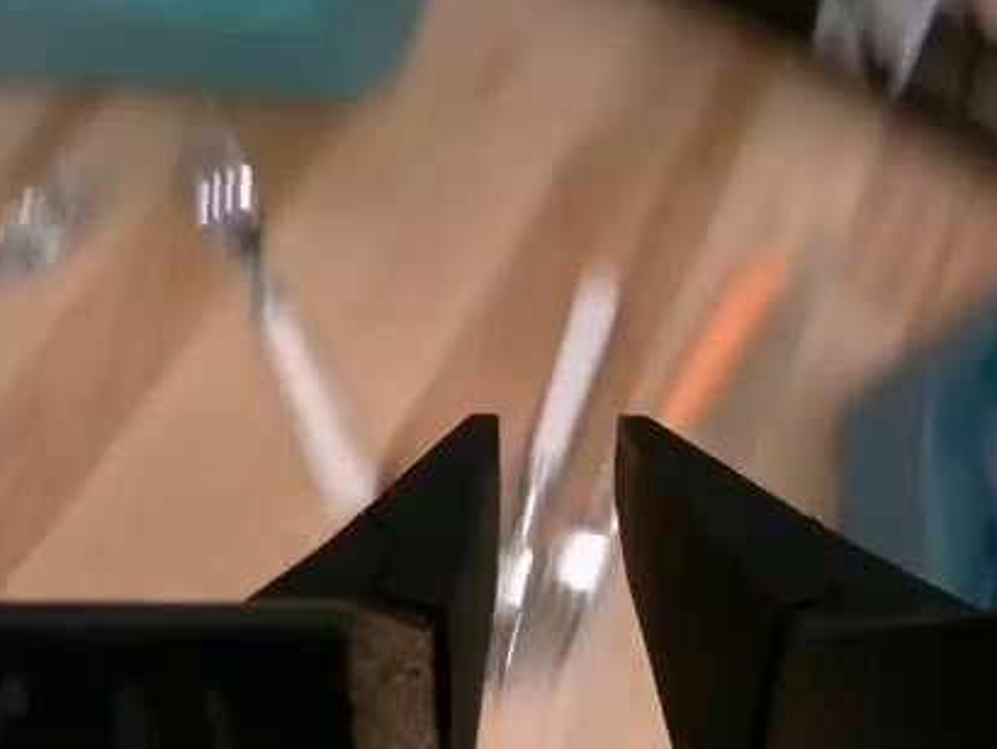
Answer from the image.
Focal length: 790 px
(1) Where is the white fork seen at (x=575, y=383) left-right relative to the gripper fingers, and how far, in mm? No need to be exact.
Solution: right 26 millimeters
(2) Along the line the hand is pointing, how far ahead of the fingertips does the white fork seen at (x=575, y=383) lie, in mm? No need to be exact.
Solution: about 193 millimeters
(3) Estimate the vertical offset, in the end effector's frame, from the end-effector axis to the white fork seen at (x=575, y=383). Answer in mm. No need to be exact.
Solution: down 82 millimeters
